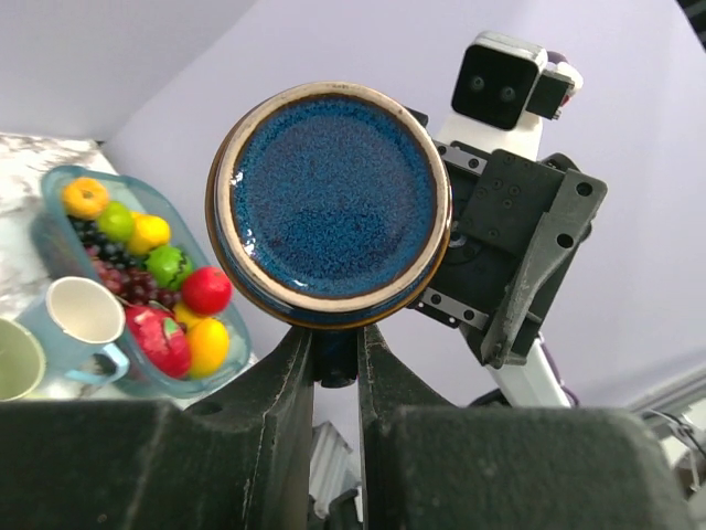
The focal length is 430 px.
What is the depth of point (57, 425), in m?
0.033
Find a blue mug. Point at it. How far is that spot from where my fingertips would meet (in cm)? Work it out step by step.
Where the fingertips would meet: at (337, 324), depth ≈ 14.9 cm
Blue mug: at (74, 319), depth ≈ 48.6 cm
Forward = object depth - fingertip depth = 48.6 - 14.9 = 33.7 cm
Right of the fingertips ≈ -31.3 cm
Down from the fingertips ≈ 3.7 cm
Total distance = √(forward² + right² + down²) = √(33.7² + (-31.3)² + 3.7²) = 46.1 cm
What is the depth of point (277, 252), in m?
0.099
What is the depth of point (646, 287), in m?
0.759
